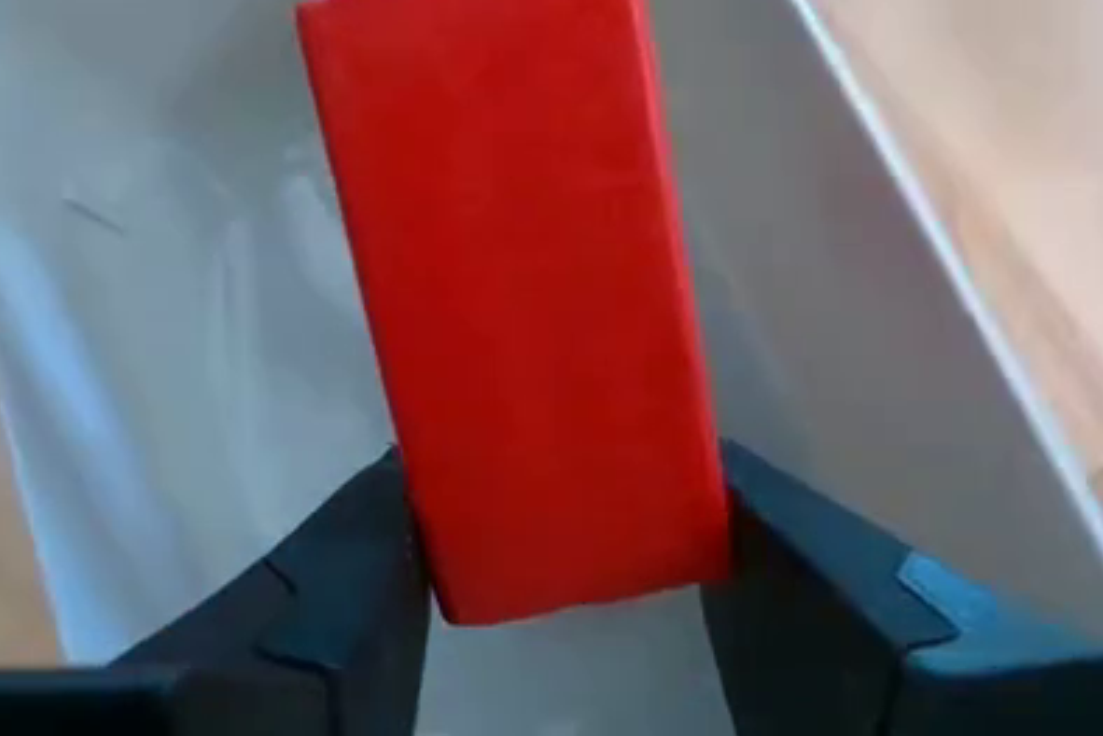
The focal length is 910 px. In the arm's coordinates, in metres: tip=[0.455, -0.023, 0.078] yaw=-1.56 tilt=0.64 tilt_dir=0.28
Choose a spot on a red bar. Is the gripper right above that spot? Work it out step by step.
Red bar: at (513, 270)
Going straight down, the gripper lands at: (563, 479)
Error right in the picture ≈ 0.000 m
Error up in the picture ≈ 0.015 m
Picture right, in the arm's axes = (cos(yaw), sin(yaw)) = (cos(-1.56), sin(-1.56)) = (0.011, -1.000)
Picture up, in the arm's axes = (-sin(yaw), cos(yaw)) = (1.000, 0.011)
Move = error right * picture right + error up * picture up = 0.000 * (0.011, -1.000) + 0.015 * (1.000, 0.011) = (0.015, 0.000) m
New position = tip + move = (0.455, -0.023) + (0.015, 0.000) = (0.470, -0.023) m
Distance to move = sqrt(0.015^2 + 0.000^2) = 0.015 m
Lined up (within 0.02 m)? 0.015 < 0.02, so yes
